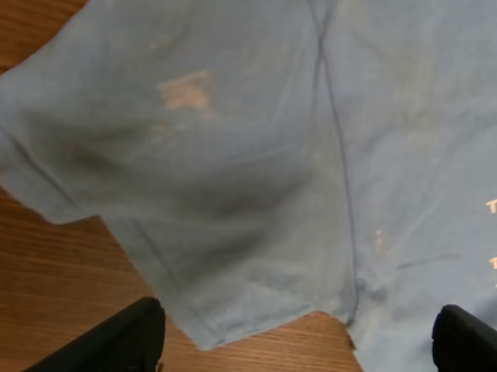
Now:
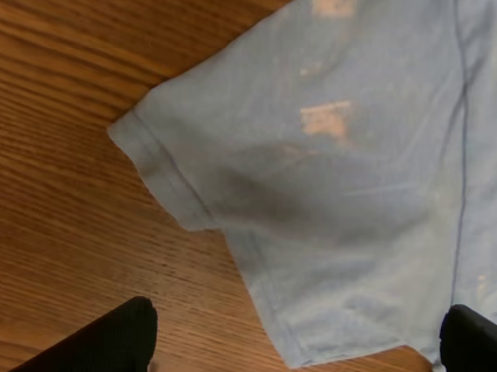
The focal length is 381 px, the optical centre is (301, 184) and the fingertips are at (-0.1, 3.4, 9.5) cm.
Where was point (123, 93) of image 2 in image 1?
out of view
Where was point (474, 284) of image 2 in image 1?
[372, 239]
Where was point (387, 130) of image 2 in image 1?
[252, 95]
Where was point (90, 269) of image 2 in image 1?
out of view
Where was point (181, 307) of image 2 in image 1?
[79, 305]
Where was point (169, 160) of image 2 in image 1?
[23, 154]
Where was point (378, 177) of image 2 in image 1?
[251, 144]
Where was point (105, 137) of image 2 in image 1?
out of view
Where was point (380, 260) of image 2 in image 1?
[269, 227]
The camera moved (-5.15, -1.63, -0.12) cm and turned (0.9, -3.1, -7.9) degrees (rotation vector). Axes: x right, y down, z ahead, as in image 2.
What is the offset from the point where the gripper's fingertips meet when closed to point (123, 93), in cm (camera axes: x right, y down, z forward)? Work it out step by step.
In image 1: out of view, so can't triangulate
Depth by eye ≈ 17.9 cm
Right of the camera = (x - centre x) * depth / focal length = (123 - 301) * 17.9 / 381 = -8.4 cm
Down from the camera = (y - centre y) * depth / focal length = (93 - 184) * 17.9 / 381 = -4.3 cm
Offset = (right, down, depth) - fingertips = (-8.4, -4.3, 17.9) - (-0.1, 3.4, 9.5) = (-8.3, -7.7, 8.4) cm
Is that point where the fingertips would close? no
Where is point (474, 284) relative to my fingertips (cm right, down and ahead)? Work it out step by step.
In image 1: (372, 239)
Lens distortion: small
Corrected for the turn = (372, 239) rotated by (-0.9, 3.1, 7.9) degrees = (385, 257)
Parallax in x = 385 - 474 = -89 px
Pixels from centre = 385 - 301 = 84 px
Depth = (focal length * move right - pixels from centre * move ahead) / parallax = (381 * (-5.15) - 84 * (-0.12)) / (-89) = (-1962.15 - (-10.08)) / (-89) = -1952.07 / (-89) = 21.9 cm
Right of the camera = (x - centre x) * depth / focal length = (474 - 301) * 21.9 / 381 = 9.9 cm
Down from the camera = (y - centre y) * depth / focal length = (284 - 184) * 21.9 / 381 = 5.7 cm
Offset = (right, down, depth) - fingertips = (9.9, 5.7, 21.9) - (-0.1, 3.4, 9.5) = (10.0, 2.3, 12.4) cm
Is that point where the fingertips would close? no
